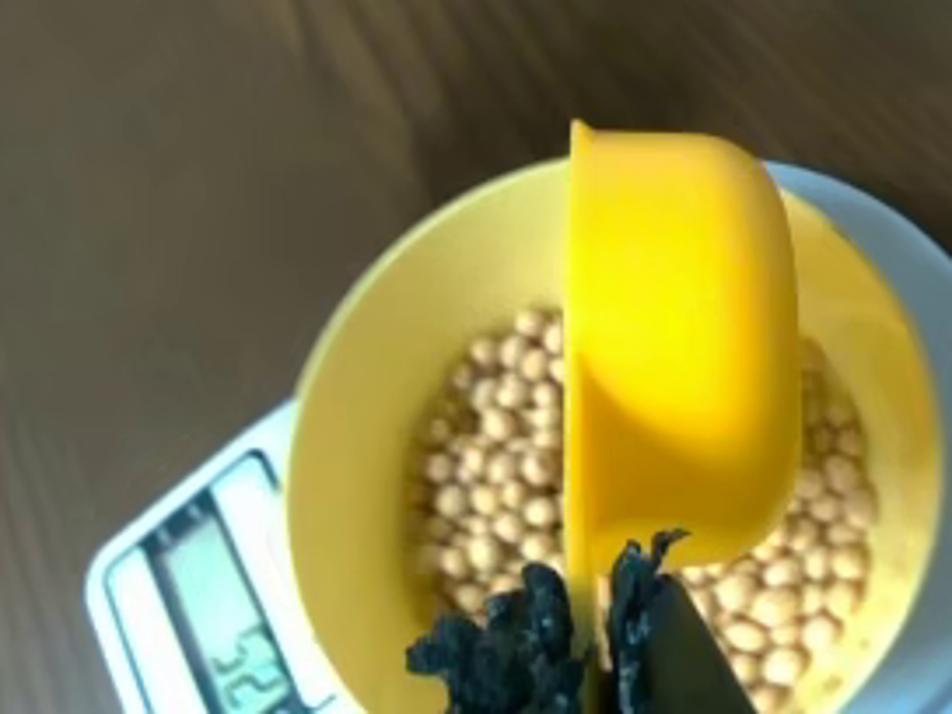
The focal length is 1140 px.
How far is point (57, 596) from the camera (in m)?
0.313
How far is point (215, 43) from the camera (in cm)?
39.9
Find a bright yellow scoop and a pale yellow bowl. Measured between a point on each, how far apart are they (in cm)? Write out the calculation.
Bright yellow scoop: at (684, 432), depth ≈ 13.6 cm
Pale yellow bowl: at (474, 264), depth ≈ 25.0 cm
Difference in the image plane ≈ 4.0 cm
Depth difference = 25.0 - 13.6 = 11.4 cm
Straight-line distance = √(difference in the image plane² + depth difference²) = √(4.0² + 11.4²) = 12.1 cm
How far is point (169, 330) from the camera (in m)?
0.345
